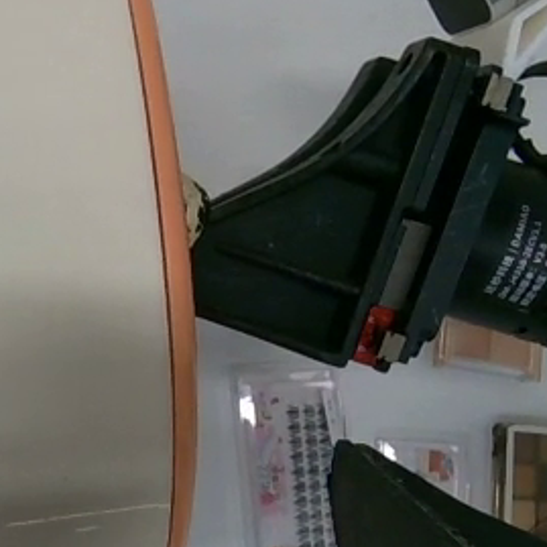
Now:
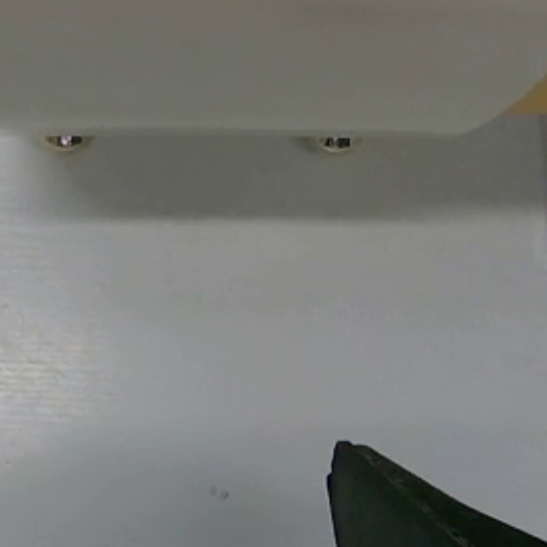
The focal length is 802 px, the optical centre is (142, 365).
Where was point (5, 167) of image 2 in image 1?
out of view
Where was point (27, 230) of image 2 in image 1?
out of view
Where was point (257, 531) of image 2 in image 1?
out of view
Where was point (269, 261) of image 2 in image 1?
out of view
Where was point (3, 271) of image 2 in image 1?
out of view
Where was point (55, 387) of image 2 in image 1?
out of view
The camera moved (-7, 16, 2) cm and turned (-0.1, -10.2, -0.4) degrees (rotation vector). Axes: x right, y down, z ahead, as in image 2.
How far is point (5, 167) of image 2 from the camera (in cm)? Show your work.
In image 1: out of view, so can't triangulate
Depth by eye ≈ 36.6 cm
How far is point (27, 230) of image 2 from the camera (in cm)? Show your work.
In image 1: out of view, so can't triangulate
Depth by eye ≈ 36.4 cm
